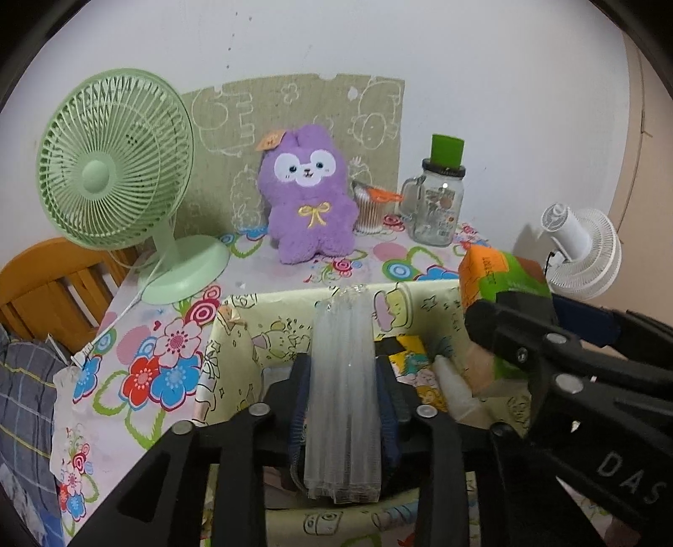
Which one is less deep in the scene, pixel column 468, row 434 or pixel column 129, row 386? pixel column 468, row 434
distance from camera to pixel column 327, row 158? Answer in millimeters. No need to be exact. Number only. 349
Please report the distance between the lens and pixel column 236, row 427. Answer in millimeters. No need to be exact. Number only. 66
How far back from the lens is pixel column 443, row 132? Answer in millimeters. No need to be exact. Number only. 412
How far is pixel column 139, row 374 from me, looking through this camera? Answer in millimeters. No need to be exact. Number only. 226
is pixel column 153, row 229 closer than 100 mm to the camera
(Y/N) N
How far is pixel column 443, row 132 to pixel column 129, row 386? Answer in millimeters. No need to be exact. Number only. 653
